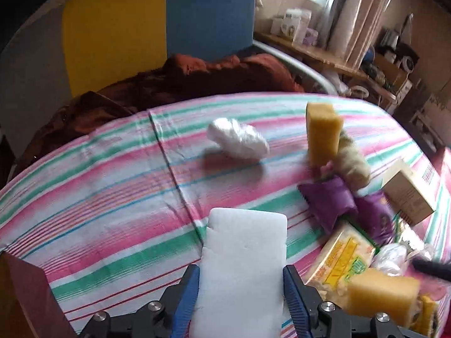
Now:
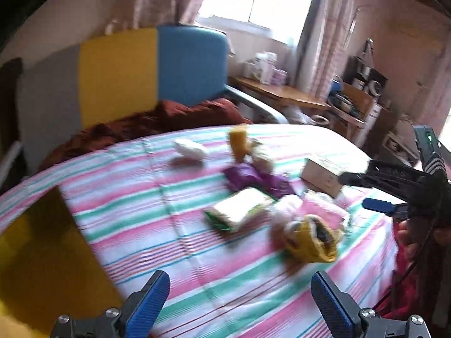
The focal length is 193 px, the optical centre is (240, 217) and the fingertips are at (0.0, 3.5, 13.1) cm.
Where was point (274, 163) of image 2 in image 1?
[368, 177]
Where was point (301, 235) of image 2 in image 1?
[416, 329]
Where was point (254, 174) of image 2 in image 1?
[351, 202]
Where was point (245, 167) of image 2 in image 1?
[339, 187]
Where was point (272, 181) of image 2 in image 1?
[371, 214]
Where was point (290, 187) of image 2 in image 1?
[390, 223]
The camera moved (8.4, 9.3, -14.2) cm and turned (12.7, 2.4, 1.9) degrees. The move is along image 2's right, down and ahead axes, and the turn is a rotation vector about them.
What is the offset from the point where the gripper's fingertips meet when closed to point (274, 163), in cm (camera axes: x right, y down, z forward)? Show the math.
Same point in image 1: (368, 177)
Lens distortion: too large to triangulate
Depth ~ 35.1 cm
Right of the camera ~ 6.4 cm
Down from the camera ~ -10.3 cm
Offset = (right, down, depth) - fingertips = (6.4, -10.3, 35.1) - (0.0, 3.5, 13.1) = (6.4, -13.8, 22.0) cm
Would closing now pinch that exact spot? no
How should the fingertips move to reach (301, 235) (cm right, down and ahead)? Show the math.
Same point in image 1: (416, 329)
Lens distortion: too large to triangulate
Depth ~ 22.2 cm
Right of the camera ~ 7.3 cm
Down from the camera ~ 2.2 cm
Offset = (right, down, depth) - fingertips = (7.3, 2.2, 22.2) - (0.0, 3.5, 13.1) = (7.3, -1.3, 9.1) cm
Would closing now pinch that exact spot? no
